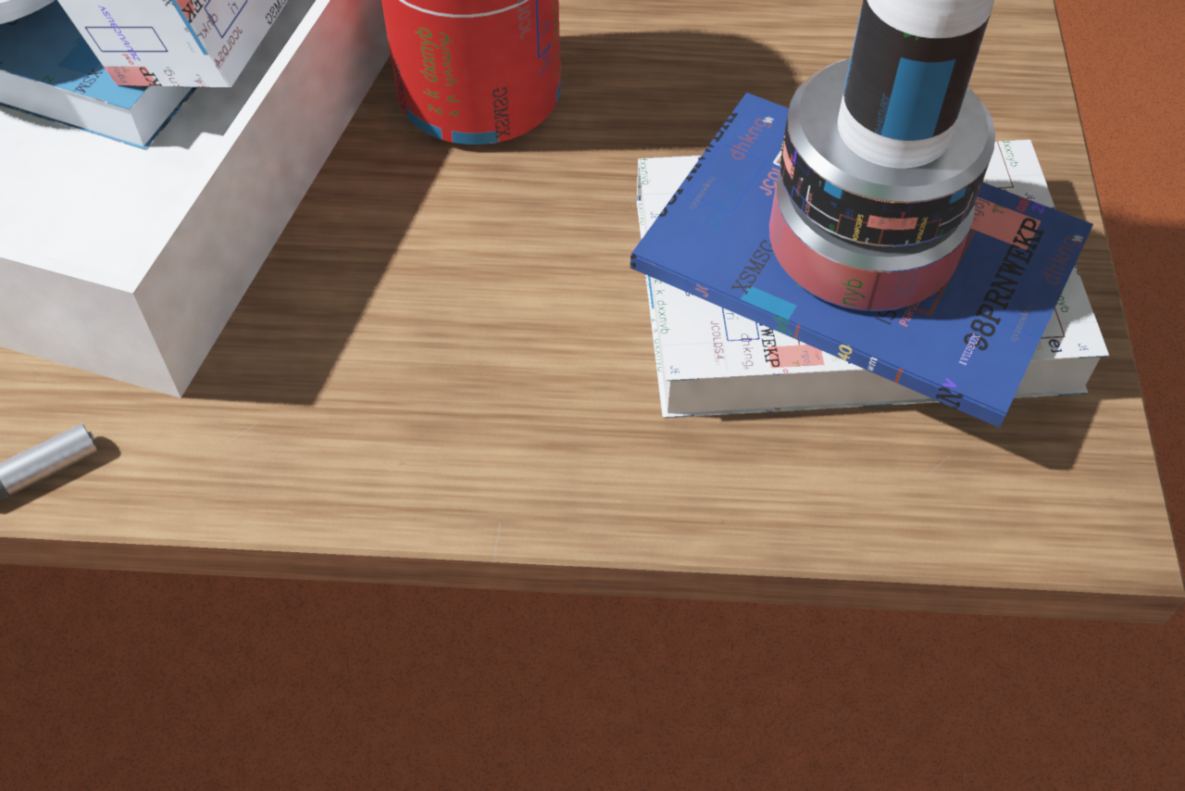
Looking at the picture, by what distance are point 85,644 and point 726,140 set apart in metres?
0.845

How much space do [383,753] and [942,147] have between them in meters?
0.803

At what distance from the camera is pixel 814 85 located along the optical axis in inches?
21.40

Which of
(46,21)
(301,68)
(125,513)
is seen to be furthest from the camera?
(46,21)

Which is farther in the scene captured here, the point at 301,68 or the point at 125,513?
the point at 301,68

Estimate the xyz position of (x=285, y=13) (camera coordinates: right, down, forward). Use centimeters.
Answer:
(-17.2, -21.4, 73.0)

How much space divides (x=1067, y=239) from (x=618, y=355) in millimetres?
210

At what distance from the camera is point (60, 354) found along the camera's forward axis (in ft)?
1.931

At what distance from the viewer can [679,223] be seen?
593mm

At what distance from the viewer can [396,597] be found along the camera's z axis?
47.73 inches

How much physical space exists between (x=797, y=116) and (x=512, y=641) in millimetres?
753

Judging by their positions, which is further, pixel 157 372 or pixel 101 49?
pixel 101 49

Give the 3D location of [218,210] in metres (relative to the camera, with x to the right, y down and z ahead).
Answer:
(-0.165, -0.082, 0.575)

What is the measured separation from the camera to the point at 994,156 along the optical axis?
63.1cm

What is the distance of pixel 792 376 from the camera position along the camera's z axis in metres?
0.563

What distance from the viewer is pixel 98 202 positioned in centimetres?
64.9

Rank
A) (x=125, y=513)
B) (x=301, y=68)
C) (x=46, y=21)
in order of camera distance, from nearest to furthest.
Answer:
1. (x=125, y=513)
2. (x=301, y=68)
3. (x=46, y=21)

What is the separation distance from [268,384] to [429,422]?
77mm

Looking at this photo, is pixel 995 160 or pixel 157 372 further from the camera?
pixel 995 160

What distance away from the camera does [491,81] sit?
0.635 metres

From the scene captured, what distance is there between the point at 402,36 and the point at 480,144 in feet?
0.227

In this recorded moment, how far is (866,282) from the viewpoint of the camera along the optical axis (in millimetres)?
545

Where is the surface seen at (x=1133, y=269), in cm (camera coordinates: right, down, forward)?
(59.9, -14.0, 144.1)
